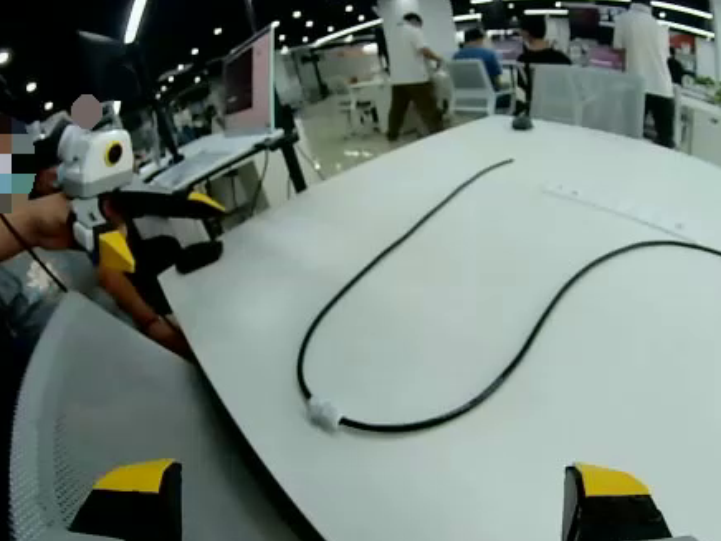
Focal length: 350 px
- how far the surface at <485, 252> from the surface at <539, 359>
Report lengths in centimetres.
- 19.8 centimetres
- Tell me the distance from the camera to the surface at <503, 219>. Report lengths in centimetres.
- 52.5 centimetres
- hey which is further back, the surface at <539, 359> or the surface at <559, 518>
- the surface at <539, 359>
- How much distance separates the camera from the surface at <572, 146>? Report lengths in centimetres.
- 86.0 centimetres
